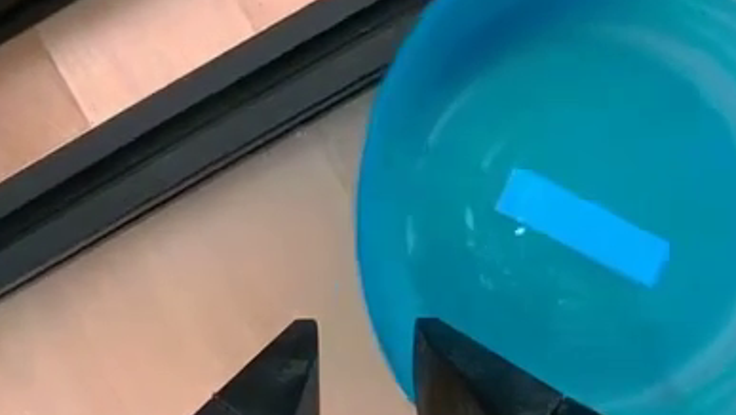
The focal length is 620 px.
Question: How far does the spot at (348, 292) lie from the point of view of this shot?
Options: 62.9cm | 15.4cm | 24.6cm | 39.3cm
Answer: 15.4cm

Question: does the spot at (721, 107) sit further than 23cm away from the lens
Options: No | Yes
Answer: No

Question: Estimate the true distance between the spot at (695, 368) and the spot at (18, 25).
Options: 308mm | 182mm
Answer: 182mm

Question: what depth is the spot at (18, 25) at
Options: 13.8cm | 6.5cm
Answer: 13.8cm

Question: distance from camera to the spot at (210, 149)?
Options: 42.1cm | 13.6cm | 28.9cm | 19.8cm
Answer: 13.6cm

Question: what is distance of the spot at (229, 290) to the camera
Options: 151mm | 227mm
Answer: 151mm

